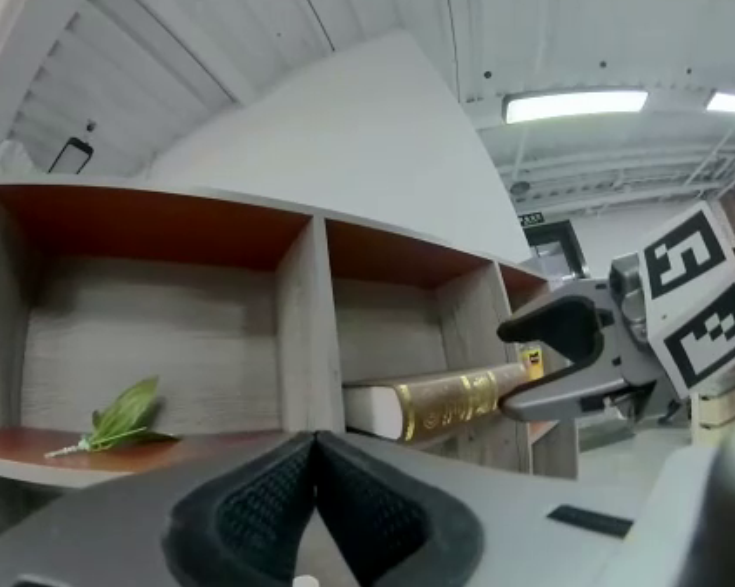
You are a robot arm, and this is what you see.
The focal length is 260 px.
Camera distance of the book near (443, 399)? A rough figure will do. 217 mm
Camera distance of pixel (260, 364)? A rough figure will do. 283 mm
distance from camera to pixel (425, 91)? A rough figure will do. 962 mm
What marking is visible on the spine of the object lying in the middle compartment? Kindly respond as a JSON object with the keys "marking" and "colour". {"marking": "decorative lettering and bands", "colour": "gold"}
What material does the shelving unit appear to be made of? The shelving unit appears to be made of wood or a wood-effect board.
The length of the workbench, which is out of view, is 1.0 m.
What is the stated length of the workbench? The stated length of the workbench is 1.0 m.
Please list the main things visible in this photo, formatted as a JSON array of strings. ["shelving unit", "thick book", "green leaves", "robotic grippers", "black-and-white square markers", "ceiling lights"]
